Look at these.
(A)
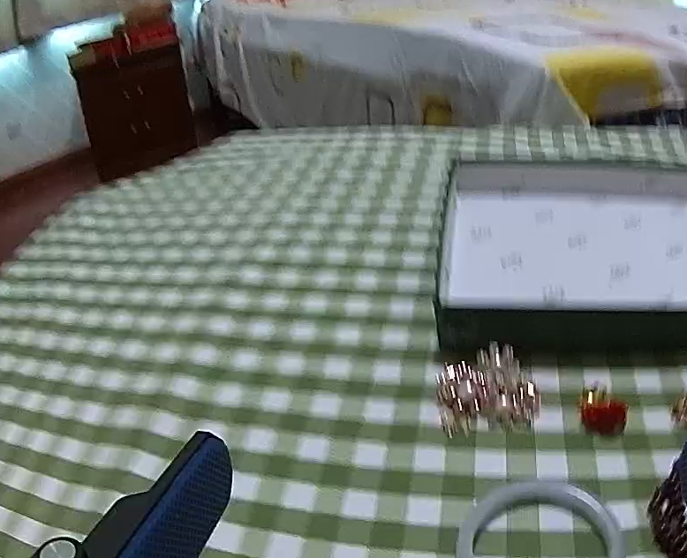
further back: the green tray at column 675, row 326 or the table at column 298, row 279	The table.
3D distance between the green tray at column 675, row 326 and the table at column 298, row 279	25.0 cm.
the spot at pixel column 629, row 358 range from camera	27.9 cm.
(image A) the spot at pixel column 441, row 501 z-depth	22.6 cm.
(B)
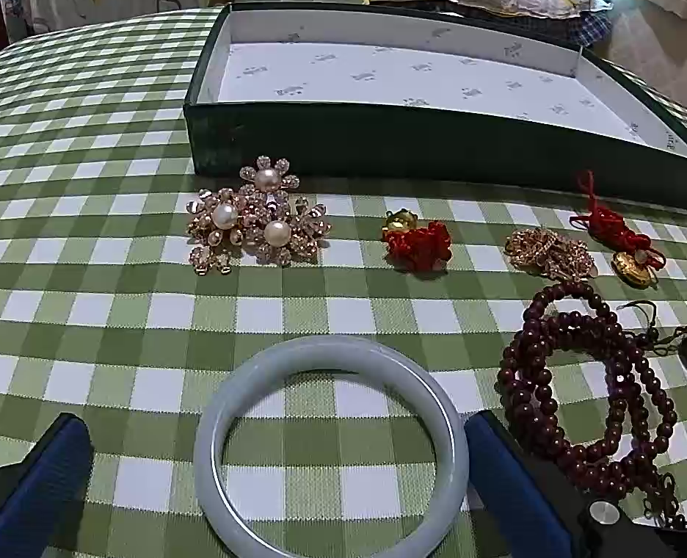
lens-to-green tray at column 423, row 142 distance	18.8 cm.
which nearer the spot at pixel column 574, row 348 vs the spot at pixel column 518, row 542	The spot at pixel column 518, row 542.
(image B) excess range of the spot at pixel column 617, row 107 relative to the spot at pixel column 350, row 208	13.9 cm.
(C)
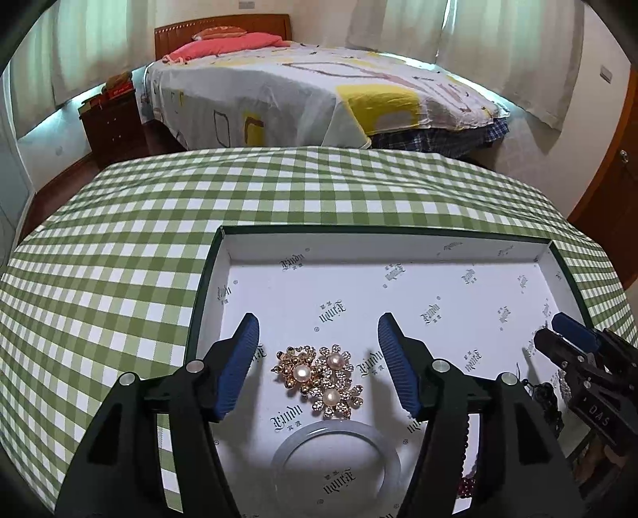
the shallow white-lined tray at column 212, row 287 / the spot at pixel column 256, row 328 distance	4.4 cm.
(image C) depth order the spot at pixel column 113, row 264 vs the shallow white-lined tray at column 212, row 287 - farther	The spot at pixel column 113, row 264.
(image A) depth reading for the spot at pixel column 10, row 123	208.0 cm.
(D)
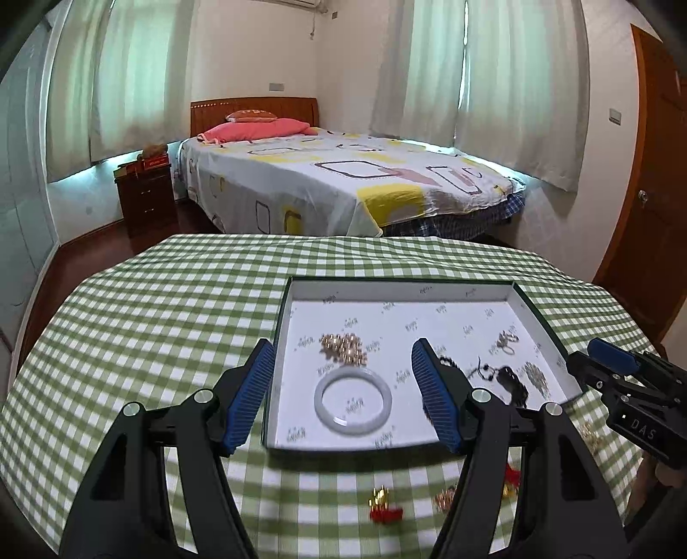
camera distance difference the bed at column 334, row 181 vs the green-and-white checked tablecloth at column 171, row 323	31.1 cm.
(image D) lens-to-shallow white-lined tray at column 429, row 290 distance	34.5 cm.
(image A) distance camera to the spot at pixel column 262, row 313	36.0 cm.
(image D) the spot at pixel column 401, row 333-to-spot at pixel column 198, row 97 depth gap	136.0 cm.
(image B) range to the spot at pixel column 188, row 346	13.0 cm.
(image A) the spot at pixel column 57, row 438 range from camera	28.5 cm.
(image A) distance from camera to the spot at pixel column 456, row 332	29.6 cm.
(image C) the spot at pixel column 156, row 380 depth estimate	6.6 cm.
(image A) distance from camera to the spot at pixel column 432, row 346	31.3 cm.
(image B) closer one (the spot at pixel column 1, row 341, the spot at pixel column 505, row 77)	The spot at pixel column 1, row 341.
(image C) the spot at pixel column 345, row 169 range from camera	29.1 cm.
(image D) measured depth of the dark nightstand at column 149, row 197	150.7 cm.
